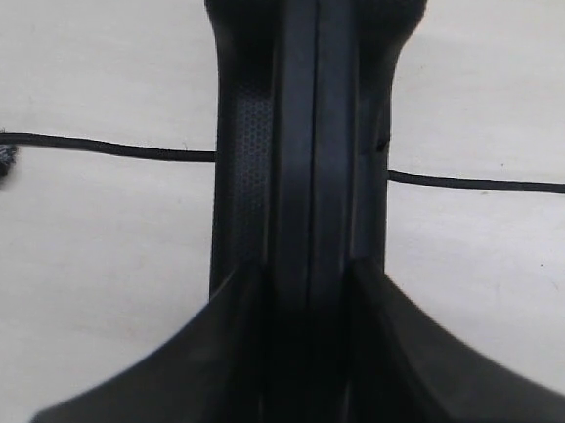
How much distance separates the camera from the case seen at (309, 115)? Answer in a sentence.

I'd say 11.2cm.

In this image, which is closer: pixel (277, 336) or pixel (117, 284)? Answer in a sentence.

Pretty sure it's pixel (277, 336).

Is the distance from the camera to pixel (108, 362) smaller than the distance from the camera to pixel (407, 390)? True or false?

false

